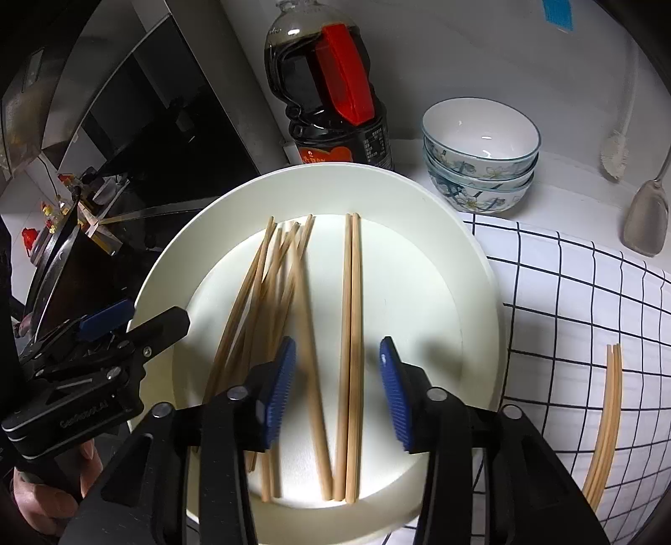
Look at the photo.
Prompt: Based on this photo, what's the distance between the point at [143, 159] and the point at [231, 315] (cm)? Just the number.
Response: 36

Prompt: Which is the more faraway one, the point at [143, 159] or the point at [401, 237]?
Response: point at [143, 159]

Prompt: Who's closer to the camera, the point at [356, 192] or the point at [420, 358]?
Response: point at [420, 358]

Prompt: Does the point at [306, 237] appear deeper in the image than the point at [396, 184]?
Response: yes

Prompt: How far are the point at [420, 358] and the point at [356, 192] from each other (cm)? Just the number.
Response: 15

